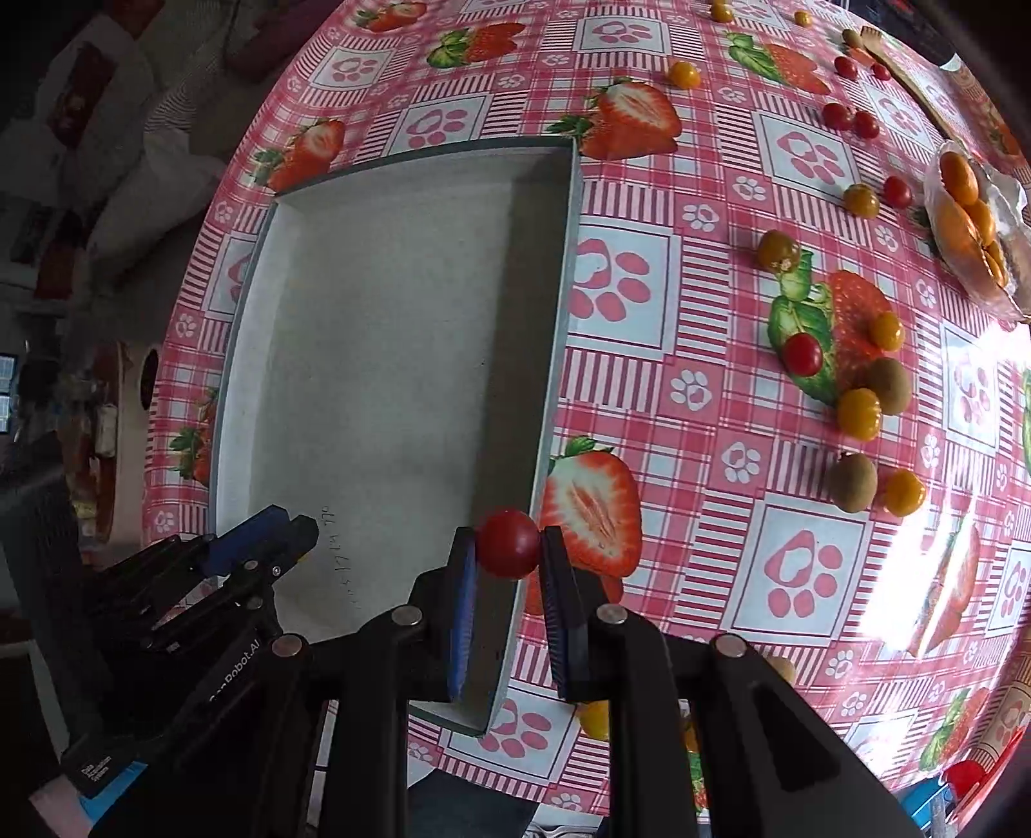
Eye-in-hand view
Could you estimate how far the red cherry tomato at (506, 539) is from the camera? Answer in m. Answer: Approximately 0.108 meters.
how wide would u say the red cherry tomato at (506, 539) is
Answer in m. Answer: Approximately 0.018 meters.
